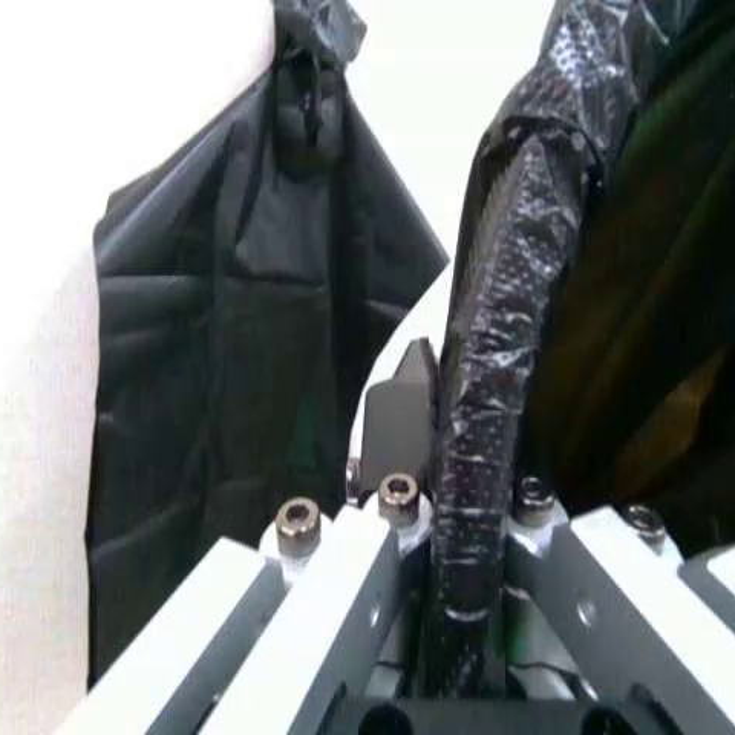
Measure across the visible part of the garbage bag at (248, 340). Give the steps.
True size ≈ 20.2 cm
Edges: (100, 336), (381, 344)
Size in pixels = √((381 − 100)² + (344 − 336)²) = 281 px
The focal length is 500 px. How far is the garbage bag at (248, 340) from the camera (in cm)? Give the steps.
Depth = focal length × true size ÷ size in pixels = 500 × 20.2 ÷ 281 = 35.9 cm
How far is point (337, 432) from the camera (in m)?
0.433
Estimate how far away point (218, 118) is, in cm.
32.6
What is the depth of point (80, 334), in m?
0.332
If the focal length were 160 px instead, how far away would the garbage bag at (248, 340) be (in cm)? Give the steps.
Depth = focal length × true size ÷ size in pixels = 160 × 20.2 ÷ 281 = 11.5 cm
